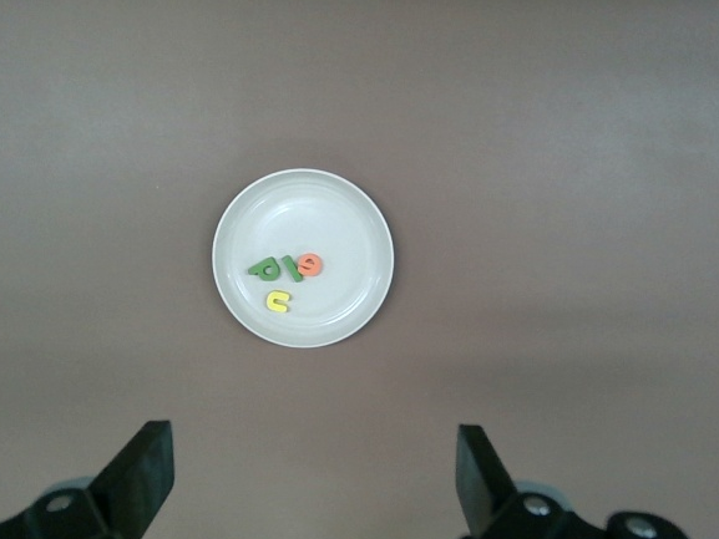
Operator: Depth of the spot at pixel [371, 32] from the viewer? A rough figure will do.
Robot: 514 millimetres
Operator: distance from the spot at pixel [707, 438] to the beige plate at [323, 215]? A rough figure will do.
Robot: 530 millimetres
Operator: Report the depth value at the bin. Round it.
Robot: I don't see any bin in this image.
